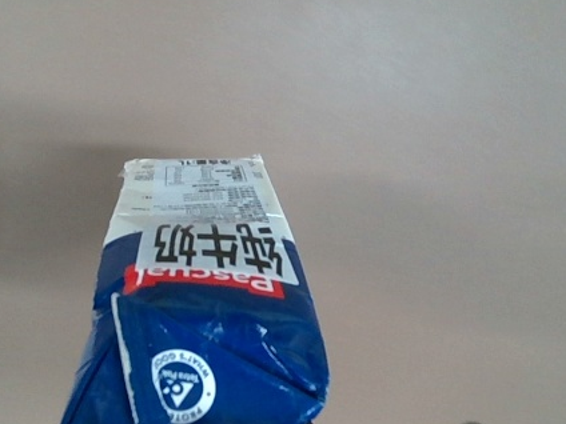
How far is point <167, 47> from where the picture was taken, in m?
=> Around 0.432 metres.
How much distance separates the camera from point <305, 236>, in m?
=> It's 0.491 metres away.
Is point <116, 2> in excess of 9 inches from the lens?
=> yes
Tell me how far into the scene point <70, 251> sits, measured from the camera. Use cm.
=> 46.1 centimetres.
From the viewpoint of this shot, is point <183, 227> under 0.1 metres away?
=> no
